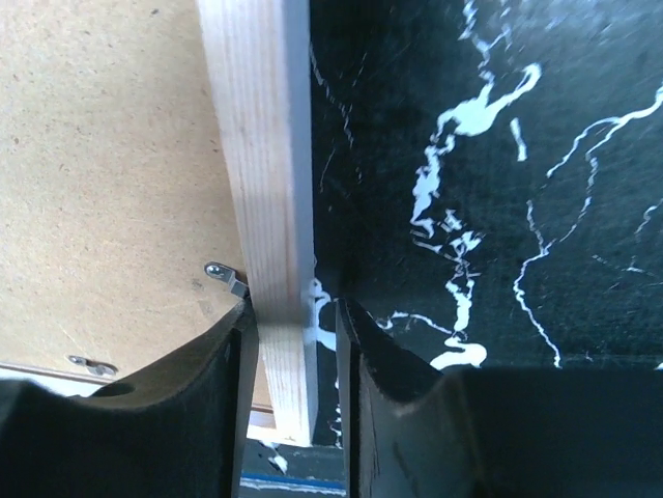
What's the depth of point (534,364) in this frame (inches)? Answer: Approx. 6.6 in.
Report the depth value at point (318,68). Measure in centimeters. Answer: Approx. 9.9 cm.
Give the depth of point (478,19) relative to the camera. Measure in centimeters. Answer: Approx. 8.8 cm.
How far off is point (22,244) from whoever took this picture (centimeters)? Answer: Approx. 15.6 cm.
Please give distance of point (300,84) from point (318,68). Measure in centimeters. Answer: Approx. 0.7 cm.
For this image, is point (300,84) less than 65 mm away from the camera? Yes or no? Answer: No.
